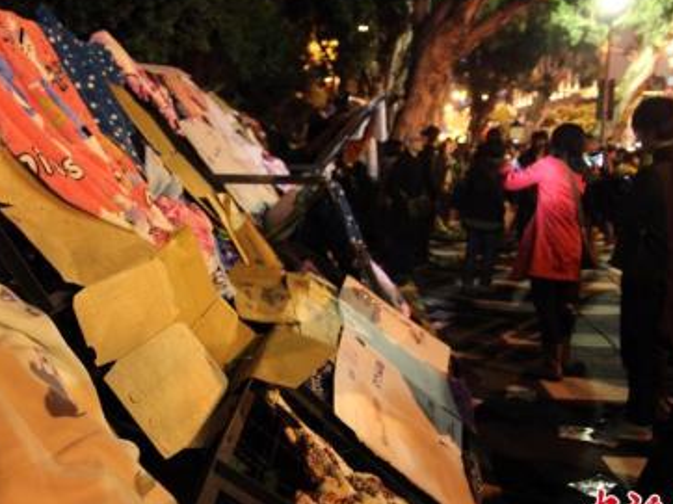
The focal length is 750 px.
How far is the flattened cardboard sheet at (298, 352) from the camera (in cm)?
295.9
